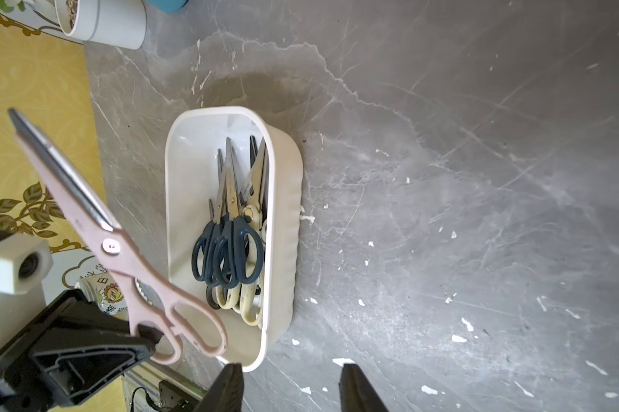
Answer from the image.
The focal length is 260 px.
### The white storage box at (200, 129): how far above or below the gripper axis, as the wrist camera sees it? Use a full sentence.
In end-effector coordinates, the vertical delta from the gripper's pointing axis to the white storage box is 2.1 in up.

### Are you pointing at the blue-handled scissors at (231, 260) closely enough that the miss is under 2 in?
no

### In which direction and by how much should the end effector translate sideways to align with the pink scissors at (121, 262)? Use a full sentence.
The side offset from the fingertips to the pink scissors at (121, 262) works out to 4.9 in to the left.

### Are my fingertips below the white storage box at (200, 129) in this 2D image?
Yes.

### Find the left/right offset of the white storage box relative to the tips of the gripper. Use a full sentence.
The left/right displacement of the white storage box relative to the tool tip is 3.9 in to the left.

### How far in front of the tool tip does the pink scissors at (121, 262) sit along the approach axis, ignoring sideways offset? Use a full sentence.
Ignoring sideways offset, the pink scissors at (121, 262) are ahead of the fingertips along the approach axis by 3.8 in.

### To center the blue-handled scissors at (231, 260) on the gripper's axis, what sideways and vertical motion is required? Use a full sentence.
To line the gripper up with the blue-handled scissors at (231, 260) in its own frame, it should move 2.4 in to the left and 2.6 in down.

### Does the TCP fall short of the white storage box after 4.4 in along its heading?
yes

